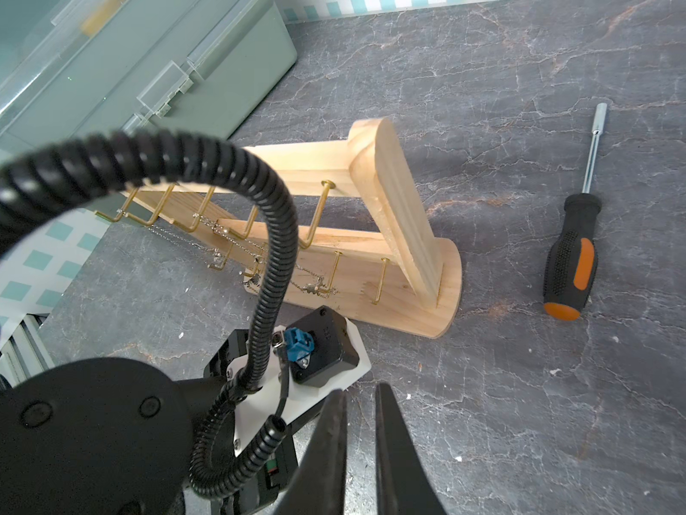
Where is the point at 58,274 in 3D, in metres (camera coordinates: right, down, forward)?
(-0.562, 0.031, 0.603)

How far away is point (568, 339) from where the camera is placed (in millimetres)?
216

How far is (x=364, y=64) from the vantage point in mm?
439

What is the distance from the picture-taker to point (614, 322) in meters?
0.207

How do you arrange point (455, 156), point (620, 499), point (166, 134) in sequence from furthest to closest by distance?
point (455, 156), point (620, 499), point (166, 134)

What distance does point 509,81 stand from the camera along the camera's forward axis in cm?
32.1

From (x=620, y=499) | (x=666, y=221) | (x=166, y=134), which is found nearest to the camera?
(x=166, y=134)

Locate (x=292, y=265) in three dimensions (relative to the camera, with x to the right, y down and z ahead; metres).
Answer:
(-0.017, 0.002, 0.097)

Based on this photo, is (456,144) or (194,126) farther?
(194,126)

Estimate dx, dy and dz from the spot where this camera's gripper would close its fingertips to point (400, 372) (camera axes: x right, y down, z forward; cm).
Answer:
(4.6, 4.8, 16.3)

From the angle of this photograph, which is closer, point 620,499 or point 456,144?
point 620,499

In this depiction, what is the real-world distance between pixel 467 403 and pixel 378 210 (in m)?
0.181

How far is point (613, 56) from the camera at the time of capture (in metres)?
0.279

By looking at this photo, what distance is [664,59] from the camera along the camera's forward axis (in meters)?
0.256

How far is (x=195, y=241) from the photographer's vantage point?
45.1cm

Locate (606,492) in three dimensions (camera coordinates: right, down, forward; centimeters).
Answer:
(17.0, 14.1, 18.0)

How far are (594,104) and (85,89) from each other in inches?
23.59

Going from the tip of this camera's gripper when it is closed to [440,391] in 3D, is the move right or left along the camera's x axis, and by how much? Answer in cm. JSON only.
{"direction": "right", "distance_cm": 7.6}

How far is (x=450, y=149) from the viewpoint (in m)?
0.322

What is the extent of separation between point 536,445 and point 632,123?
0.277 m

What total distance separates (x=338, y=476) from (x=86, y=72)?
0.522m

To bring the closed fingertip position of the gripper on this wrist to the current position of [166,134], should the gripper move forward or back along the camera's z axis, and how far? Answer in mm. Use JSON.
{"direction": "back", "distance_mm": 33}

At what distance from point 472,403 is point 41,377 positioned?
248mm

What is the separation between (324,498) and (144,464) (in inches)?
2.66

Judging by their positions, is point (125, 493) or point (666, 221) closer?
point (125, 493)

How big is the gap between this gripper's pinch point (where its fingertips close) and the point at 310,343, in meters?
0.085

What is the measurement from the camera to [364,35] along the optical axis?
0.465m
